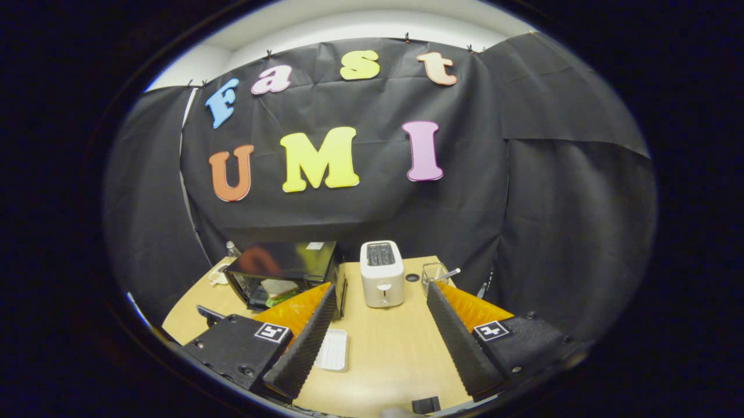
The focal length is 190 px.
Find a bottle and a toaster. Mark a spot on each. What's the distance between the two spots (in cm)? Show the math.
Bottle: at (233, 253), depth ≈ 54.9 cm
Toaster: at (381, 262), depth ≈ 52.1 cm
Offset in the image plane ≈ 55.9 cm
Depth offset = 54.9 - 52.1 = 2.8 cm
Straight-line distance = √(offset in the image plane² + depth offset²) = √(55.9² + 2.8²) = 56.0 cm
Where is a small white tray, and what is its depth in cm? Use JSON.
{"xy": [334, 343], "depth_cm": 37.1}
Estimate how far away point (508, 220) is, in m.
0.76
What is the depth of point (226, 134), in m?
0.66
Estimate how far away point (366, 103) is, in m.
0.70
